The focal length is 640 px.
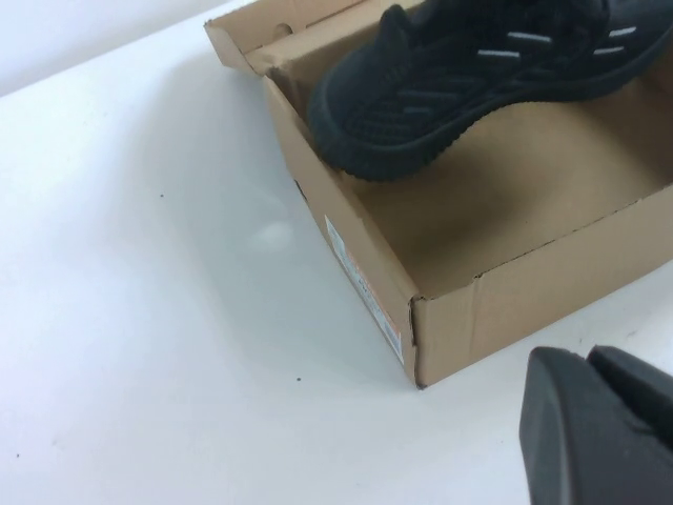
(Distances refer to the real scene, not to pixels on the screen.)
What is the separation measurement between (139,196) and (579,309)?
1.235 feet

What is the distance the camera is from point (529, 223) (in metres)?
0.489

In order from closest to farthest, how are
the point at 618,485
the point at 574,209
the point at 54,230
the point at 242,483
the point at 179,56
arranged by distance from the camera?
the point at 618,485 < the point at 242,483 < the point at 574,209 < the point at 54,230 < the point at 179,56

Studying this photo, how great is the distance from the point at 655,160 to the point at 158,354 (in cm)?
41.2

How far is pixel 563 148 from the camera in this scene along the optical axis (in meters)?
0.522

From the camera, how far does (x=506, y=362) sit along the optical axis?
0.436 metres

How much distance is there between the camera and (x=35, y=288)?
532 mm

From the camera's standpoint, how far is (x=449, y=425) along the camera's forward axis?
1.376 feet

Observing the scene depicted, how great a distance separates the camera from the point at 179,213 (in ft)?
1.809

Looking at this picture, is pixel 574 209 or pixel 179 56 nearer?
pixel 574 209

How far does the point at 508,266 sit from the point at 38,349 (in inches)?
14.33

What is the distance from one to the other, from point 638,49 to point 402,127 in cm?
14.4

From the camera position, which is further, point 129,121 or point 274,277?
point 129,121

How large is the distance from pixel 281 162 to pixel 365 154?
211mm

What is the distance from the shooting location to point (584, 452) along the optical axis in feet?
0.260

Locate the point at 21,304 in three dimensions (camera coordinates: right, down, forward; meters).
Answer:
(-0.254, 0.031, 0.525)

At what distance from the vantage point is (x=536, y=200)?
500mm

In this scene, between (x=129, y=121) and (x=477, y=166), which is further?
(x=129, y=121)

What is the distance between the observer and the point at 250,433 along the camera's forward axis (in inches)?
17.22

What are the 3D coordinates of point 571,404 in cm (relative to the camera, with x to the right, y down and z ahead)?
(3.4, 1.9, 9.1)

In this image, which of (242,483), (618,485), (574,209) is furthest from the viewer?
(574,209)

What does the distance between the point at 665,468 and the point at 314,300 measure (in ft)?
1.347

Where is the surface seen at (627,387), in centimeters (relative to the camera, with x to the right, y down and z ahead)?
(4.3, 1.8, 9.5)
